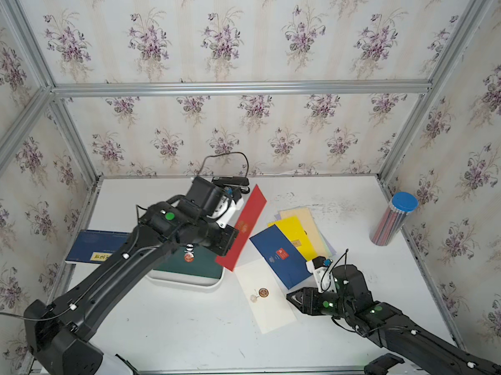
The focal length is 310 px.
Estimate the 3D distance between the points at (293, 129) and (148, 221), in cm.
77.8
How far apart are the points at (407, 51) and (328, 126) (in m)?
0.316
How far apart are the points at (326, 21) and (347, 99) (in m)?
0.275
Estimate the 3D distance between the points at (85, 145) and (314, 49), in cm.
85.9
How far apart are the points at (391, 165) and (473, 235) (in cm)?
43.9
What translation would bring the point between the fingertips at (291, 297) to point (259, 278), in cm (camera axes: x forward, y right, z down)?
10.1, -7.8, -2.8
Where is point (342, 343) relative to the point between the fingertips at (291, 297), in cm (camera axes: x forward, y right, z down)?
-2.0, 13.4, 12.0
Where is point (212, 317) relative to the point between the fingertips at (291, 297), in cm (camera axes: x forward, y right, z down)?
2.2, -22.1, 6.5
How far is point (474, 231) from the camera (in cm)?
85.0
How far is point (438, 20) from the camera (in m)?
0.847
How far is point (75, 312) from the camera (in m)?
0.415
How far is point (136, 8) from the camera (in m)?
0.823
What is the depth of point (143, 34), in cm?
87.0
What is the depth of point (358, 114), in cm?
108.0
